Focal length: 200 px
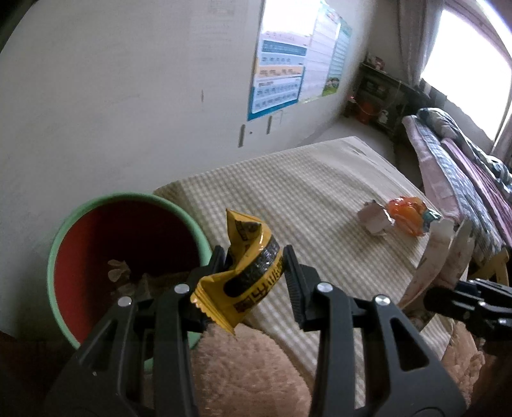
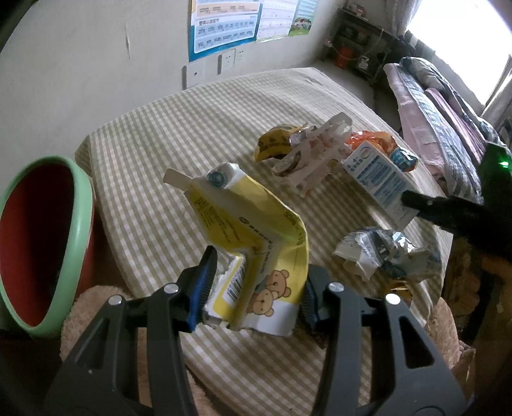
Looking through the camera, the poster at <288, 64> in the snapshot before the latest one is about 24.1 inches away.
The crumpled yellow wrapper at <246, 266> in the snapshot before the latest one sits 3.3 inches from the camera.
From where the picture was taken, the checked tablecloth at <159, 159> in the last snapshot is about 8.4 inches away.
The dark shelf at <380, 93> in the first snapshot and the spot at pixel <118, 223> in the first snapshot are 107.4 inches apart.
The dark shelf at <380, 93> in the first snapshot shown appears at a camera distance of 70.6 inches.
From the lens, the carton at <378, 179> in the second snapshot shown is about 8.0 inches away.
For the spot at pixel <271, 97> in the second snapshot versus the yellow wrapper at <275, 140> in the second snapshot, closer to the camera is the yellow wrapper at <275, 140> in the second snapshot.
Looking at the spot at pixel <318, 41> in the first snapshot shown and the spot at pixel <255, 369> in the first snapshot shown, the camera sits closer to the spot at pixel <255, 369> in the first snapshot shown.
